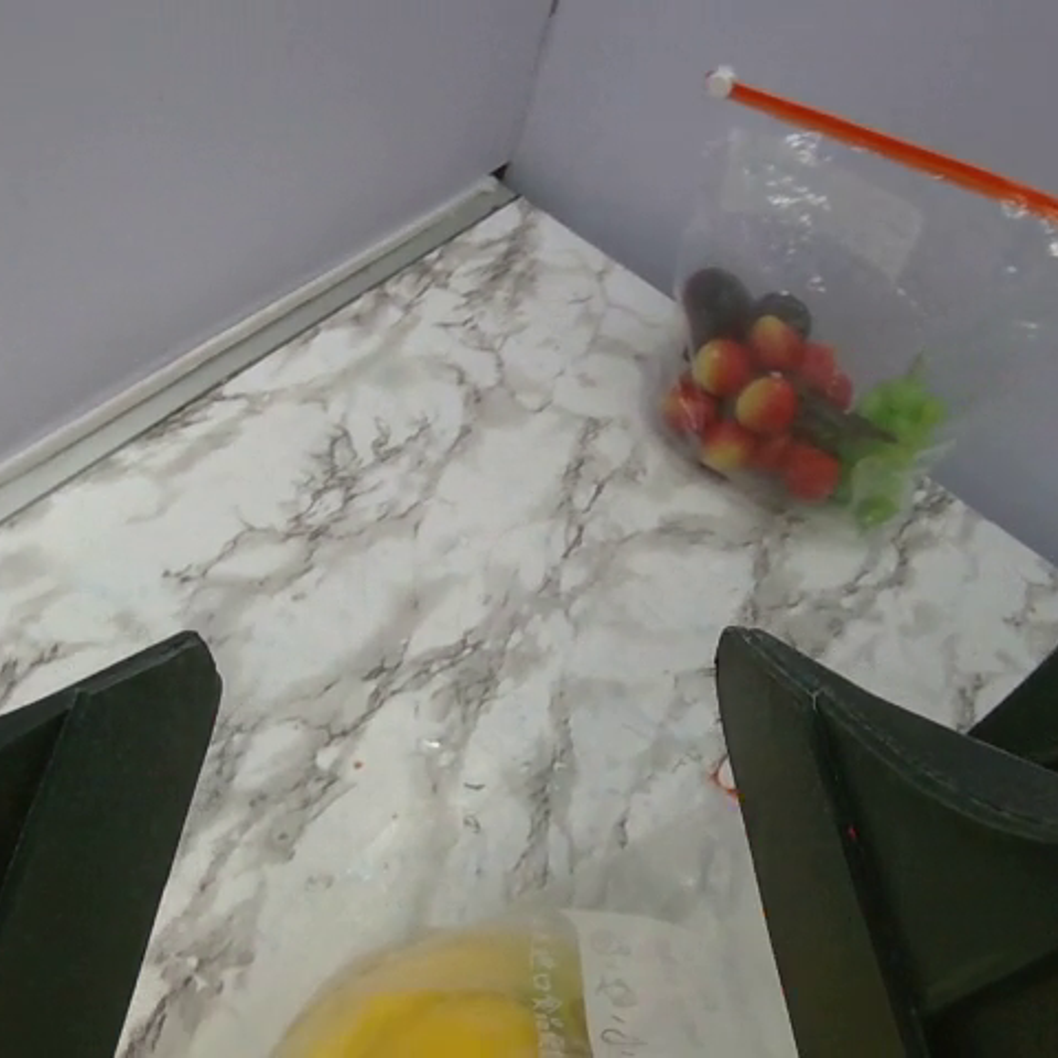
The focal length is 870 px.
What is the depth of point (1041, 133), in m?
0.55
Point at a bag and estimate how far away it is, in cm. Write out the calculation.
Position in the image: (873, 285)
Edge pixels: (801, 500), (934, 154)
Apparent size = √((934 − 801)² + (500 − 154)²) = 371 px
Physical size ≈ 22.2 cm
Depth = focal length × physical size ÷ apparent size = 870 × 22.2 ÷ 371 = 52.1 cm
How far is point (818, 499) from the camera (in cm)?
59.0
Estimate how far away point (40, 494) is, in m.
0.47
